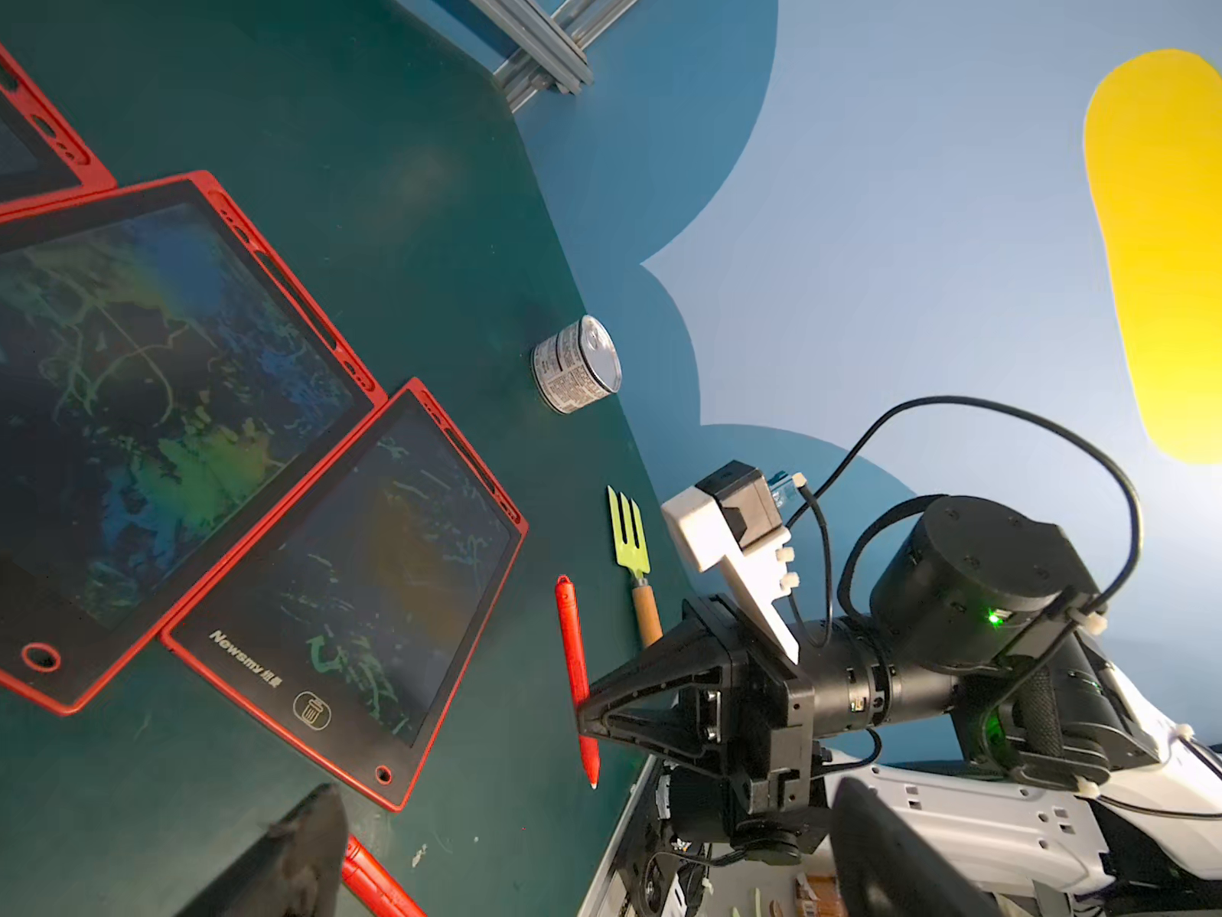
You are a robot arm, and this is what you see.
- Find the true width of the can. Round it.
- Around 8 cm across.
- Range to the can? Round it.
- It's roughly 47 cm from the lens.
